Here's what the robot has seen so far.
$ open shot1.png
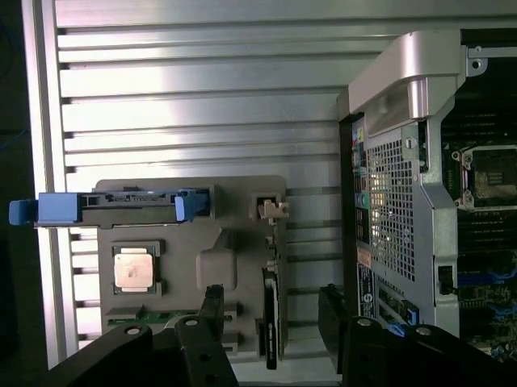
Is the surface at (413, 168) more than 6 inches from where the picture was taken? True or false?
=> true
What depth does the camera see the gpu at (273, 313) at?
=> approx. 11.7 inches
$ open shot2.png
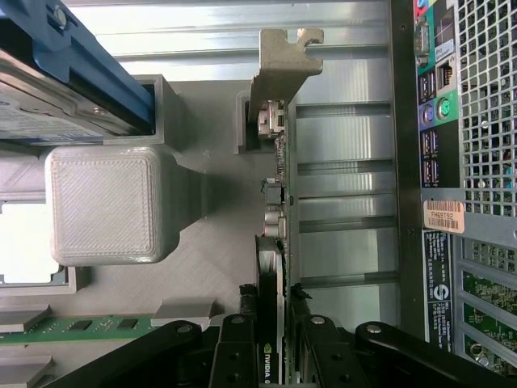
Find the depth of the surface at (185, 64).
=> approx. 8.5 inches
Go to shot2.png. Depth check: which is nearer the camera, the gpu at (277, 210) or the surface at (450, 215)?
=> the gpu at (277, 210)
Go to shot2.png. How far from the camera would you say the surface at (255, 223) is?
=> approx. 8.5 inches
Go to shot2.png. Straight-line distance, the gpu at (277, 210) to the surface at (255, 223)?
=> approx. 2.7 inches
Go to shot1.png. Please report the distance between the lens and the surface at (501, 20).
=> approx. 14.6 inches
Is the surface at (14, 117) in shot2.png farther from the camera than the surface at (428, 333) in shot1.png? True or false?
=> true
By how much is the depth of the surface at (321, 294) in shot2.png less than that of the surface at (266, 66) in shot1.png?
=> 5.8 inches
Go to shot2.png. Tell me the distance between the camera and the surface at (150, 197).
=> approx. 2.9 inches
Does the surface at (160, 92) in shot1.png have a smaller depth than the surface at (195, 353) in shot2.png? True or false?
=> false
